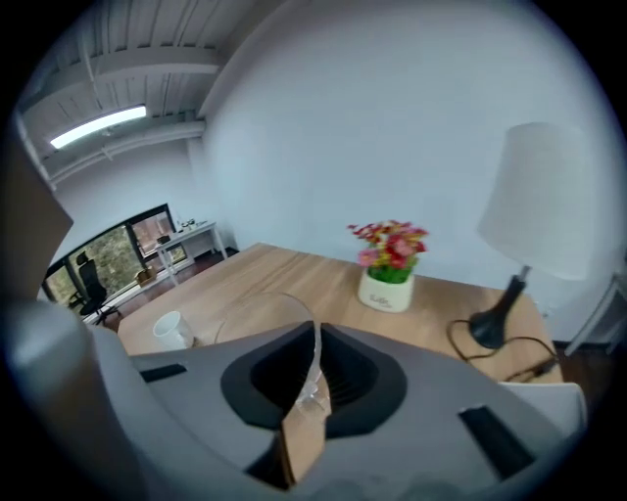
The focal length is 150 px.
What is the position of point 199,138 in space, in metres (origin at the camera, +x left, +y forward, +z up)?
(2.253, 2.049, 2.181)

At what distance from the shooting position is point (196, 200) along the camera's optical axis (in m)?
2.609

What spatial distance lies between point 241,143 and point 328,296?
1918 mm

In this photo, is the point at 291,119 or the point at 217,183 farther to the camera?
the point at 217,183

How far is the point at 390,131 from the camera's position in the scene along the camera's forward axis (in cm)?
59.5

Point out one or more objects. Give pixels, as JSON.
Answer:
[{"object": "glass cup", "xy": [257, 320]}]

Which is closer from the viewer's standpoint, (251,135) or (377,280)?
(377,280)

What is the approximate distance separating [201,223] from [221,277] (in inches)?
104.87

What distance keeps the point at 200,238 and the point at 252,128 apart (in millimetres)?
2708

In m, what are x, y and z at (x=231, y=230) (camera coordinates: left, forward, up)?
(1.440, 2.384, 0.322)

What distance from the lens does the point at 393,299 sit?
0.935 feet

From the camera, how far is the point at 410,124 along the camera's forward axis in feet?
1.699

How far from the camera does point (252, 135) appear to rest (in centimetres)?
124.6

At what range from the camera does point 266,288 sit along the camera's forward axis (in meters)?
0.459

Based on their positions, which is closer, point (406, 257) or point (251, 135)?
point (406, 257)

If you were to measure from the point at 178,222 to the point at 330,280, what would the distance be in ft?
11.758

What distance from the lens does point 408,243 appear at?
0.767ft

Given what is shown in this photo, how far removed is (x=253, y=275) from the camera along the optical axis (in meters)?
0.541
